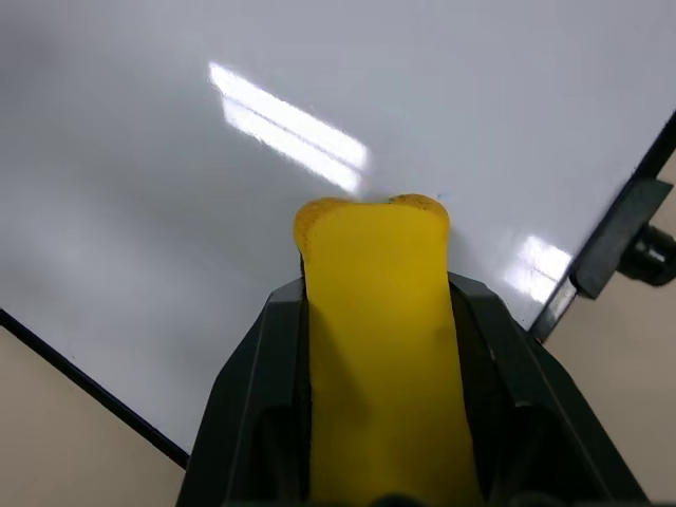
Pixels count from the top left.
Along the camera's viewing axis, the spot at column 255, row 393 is 64 millimetres out.
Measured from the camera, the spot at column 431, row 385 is 79 millimetres away.
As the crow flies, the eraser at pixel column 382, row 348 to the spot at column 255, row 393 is 28 millimetres.
